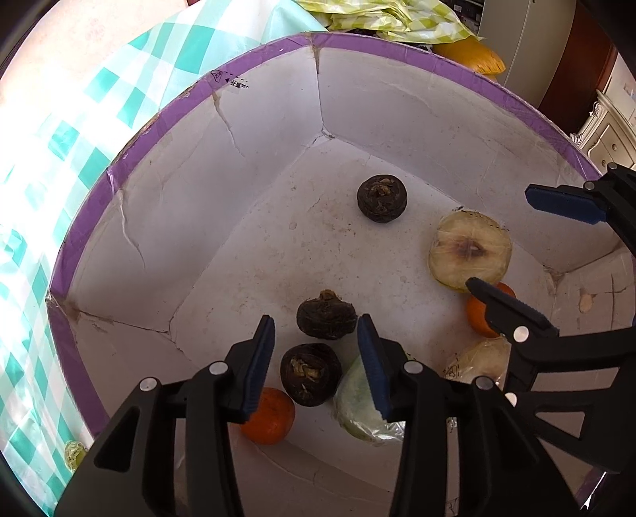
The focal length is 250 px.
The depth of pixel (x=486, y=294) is 3.8 inches.
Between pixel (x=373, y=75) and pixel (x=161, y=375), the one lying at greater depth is pixel (x=373, y=75).
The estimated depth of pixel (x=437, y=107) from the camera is 5.2 inches.
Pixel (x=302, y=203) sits 7.8 inches from the camera.
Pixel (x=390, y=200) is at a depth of 6.7 inches.
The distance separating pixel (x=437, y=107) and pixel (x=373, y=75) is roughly 2.0 inches.
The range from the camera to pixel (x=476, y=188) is 6.6 inches.
